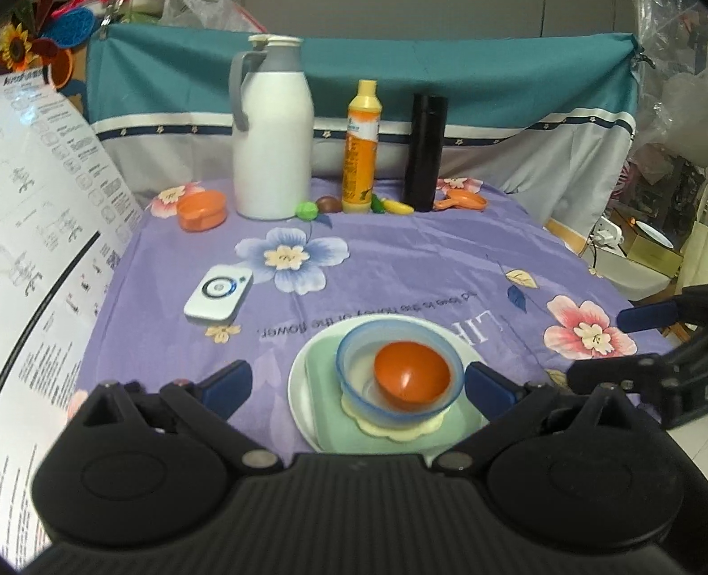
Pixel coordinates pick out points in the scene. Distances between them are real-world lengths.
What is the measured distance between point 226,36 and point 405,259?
56.5 centimetres

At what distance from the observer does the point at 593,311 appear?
41.1cm

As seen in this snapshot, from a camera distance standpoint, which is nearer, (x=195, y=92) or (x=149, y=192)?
(x=195, y=92)

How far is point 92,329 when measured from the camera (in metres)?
0.325

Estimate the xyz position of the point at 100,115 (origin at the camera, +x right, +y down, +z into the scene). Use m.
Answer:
(-0.560, -0.375, 0.494)

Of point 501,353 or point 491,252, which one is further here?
point 491,252

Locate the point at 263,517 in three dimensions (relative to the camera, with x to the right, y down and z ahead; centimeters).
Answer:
(-1.5, 3.8, 4.4)

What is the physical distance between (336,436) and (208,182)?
58.7 centimetres

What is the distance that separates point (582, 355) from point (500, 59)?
0.589m

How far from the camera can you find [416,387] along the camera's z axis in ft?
0.892

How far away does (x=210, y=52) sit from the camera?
479mm

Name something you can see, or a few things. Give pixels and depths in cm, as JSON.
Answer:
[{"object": "white plate", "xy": [299, 385], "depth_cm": 27.6}, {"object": "orange bowl", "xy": [411, 376], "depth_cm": 27.7}, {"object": "white remote", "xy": [218, 292], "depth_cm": 36.6}, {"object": "black flask", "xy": [424, 152], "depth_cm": 56.7}, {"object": "blue bowl", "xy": [353, 348], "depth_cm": 26.7}, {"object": "purple cloth", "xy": [421, 263], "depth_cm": 47.8}]

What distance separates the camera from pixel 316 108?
1.913 feet

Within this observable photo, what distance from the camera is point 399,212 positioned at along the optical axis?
60.8 centimetres

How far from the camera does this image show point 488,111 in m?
0.577

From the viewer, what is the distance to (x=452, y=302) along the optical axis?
411 mm

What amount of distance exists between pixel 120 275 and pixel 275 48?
0.417m
